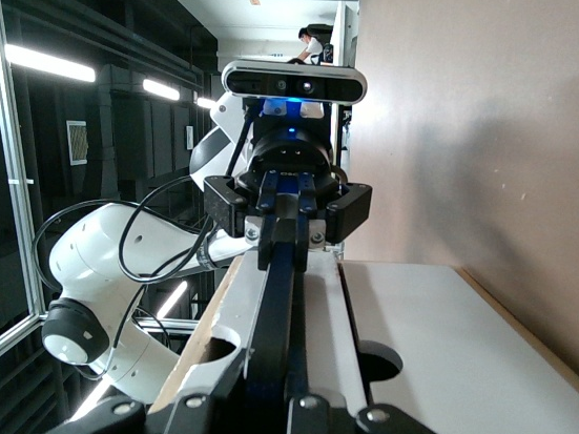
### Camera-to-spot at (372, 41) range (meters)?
0.975 m.

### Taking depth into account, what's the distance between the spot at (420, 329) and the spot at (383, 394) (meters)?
0.071 m.

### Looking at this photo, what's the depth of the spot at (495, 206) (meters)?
0.313 m.

